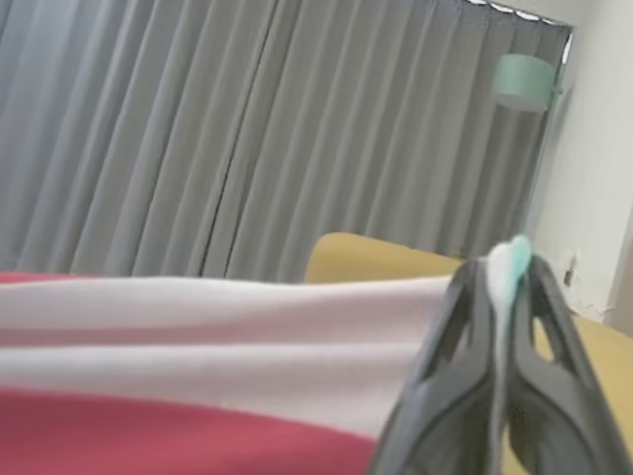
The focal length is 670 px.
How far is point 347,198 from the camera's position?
366.8 centimetres

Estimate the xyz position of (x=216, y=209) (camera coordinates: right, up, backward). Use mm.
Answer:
(-501, 148, -3766)

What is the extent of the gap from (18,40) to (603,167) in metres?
3.190

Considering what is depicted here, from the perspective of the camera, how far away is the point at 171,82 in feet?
12.508

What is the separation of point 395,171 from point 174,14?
1.425 metres

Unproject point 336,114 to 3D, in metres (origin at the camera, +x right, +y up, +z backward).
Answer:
(0.113, 0.661, -3.685)

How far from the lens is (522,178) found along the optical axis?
352.2 cm

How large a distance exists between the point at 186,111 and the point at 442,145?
1354mm

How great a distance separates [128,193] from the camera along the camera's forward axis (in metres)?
3.832

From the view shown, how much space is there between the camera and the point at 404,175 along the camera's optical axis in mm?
3624

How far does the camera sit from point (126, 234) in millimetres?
3826

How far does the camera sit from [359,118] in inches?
144.31

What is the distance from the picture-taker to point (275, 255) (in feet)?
12.206

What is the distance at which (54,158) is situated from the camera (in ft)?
12.755

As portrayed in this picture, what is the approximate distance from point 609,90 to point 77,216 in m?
2.791

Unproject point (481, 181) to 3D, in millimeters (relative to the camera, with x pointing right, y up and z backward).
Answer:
(885, 307, -3559)
